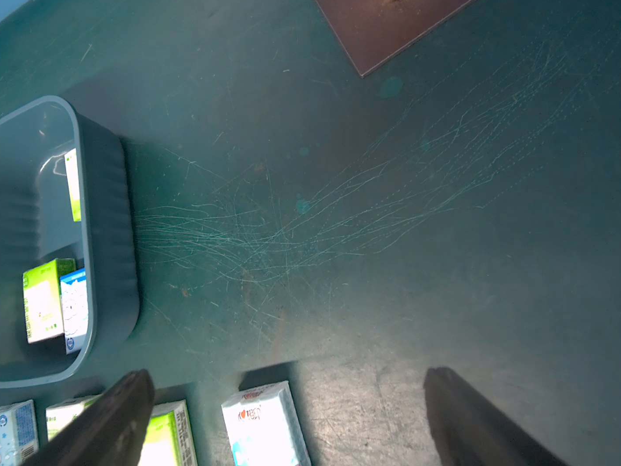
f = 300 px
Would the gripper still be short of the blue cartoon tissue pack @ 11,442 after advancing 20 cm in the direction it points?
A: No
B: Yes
A
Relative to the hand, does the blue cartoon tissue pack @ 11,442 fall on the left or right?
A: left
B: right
A
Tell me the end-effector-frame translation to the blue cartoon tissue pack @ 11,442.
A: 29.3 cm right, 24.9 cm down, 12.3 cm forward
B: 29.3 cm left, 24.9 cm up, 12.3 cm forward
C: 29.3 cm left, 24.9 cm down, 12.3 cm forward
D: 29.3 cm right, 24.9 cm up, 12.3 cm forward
C
